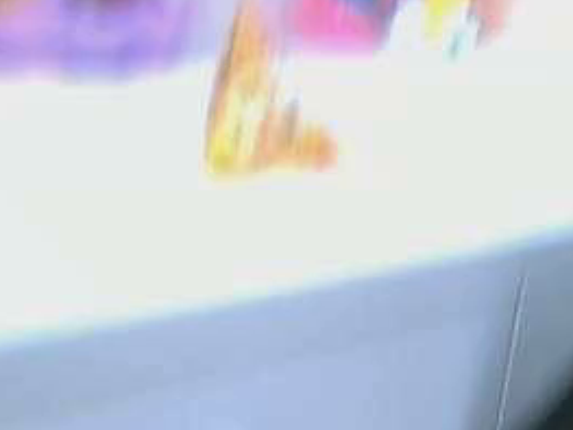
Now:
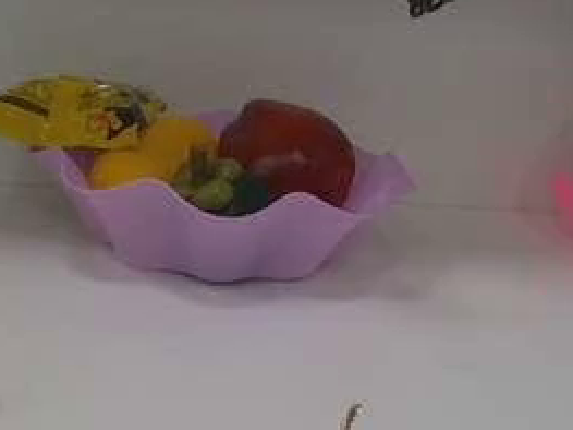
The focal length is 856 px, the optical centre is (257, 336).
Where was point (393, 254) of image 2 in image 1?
[203, 55]
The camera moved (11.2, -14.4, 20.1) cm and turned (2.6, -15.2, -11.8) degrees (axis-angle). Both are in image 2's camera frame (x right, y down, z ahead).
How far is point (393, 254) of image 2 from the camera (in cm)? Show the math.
Match in image 1: (203, 55)
Lens distortion: small
With the camera's turn undone = (203, 55) rotated by (-2.6, 15.2, 11.8) degrees = (486, 109)
Shift in y = 109 - 254 = -145 px
Pixels from centre = 109 - 336 = -227 px
Depth = (focal length * move down - pixels from centre * move ahead) / shift = (856 * (-14.4) - (-227) * 20.1) / (-145) = (-12326.4 - (-4562.7)) / (-145) = -7763.7 / (-145) = 53.5 cm
